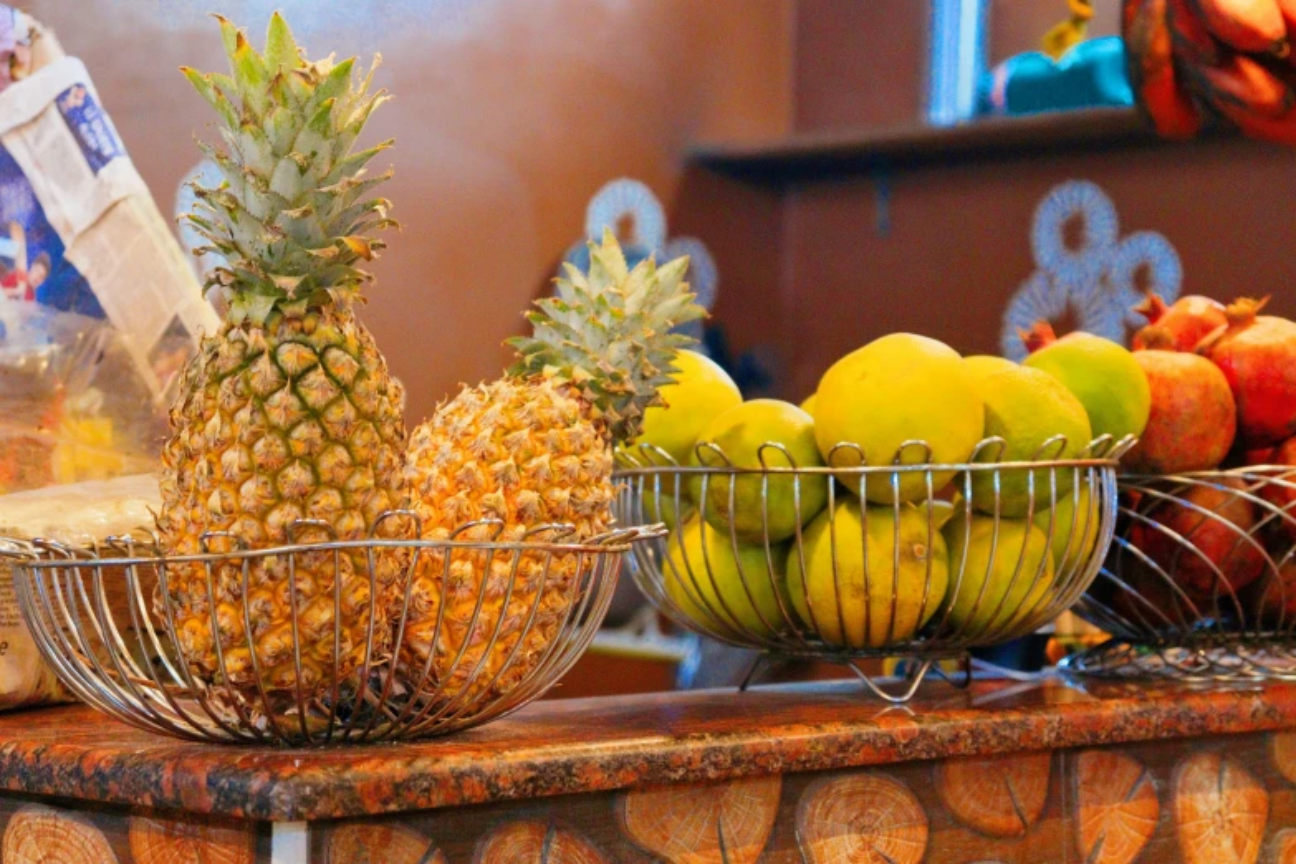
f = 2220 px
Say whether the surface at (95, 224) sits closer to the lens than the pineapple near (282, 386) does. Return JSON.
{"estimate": false}
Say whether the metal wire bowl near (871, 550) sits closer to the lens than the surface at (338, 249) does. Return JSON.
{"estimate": false}
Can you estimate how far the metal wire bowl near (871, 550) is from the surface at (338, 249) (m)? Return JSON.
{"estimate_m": 0.337}
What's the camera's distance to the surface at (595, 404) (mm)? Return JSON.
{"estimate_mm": 1120}
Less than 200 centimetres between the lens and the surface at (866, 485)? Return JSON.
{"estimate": true}
